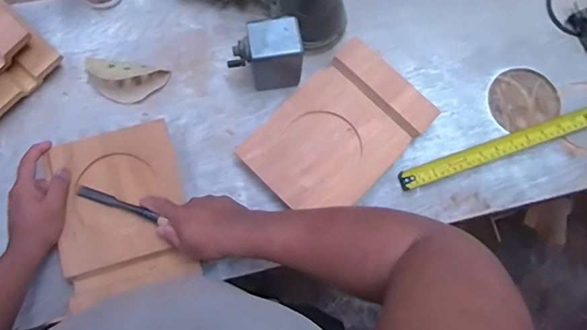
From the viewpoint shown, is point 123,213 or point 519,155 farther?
point 519,155

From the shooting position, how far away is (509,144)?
0.677 m

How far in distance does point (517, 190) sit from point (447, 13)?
294mm

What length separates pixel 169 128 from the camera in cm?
67.8

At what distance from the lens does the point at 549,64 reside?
2.368ft

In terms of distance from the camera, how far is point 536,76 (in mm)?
732

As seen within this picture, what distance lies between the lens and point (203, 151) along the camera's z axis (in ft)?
2.216

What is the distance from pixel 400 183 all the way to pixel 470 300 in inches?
14.90

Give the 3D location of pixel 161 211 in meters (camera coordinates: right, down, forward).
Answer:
(-0.169, 0.060, 0.593)

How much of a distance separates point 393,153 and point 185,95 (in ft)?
1.047

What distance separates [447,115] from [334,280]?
14.38 inches

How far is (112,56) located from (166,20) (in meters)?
0.100

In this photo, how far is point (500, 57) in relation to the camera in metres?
0.721

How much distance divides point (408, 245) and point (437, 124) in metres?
0.330

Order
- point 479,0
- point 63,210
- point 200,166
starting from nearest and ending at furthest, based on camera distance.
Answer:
point 63,210 → point 200,166 → point 479,0

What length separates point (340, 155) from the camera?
2.127ft

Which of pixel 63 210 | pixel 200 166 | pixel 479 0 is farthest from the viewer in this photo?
pixel 479 0

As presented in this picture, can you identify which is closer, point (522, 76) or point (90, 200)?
point (90, 200)

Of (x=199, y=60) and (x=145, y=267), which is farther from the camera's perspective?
(x=199, y=60)

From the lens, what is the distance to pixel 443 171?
2.187ft

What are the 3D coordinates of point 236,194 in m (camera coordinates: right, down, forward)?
(-0.081, 0.043, 0.661)

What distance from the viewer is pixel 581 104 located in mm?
700

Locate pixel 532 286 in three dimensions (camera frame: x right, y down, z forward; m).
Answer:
(0.765, 0.390, 1.484)
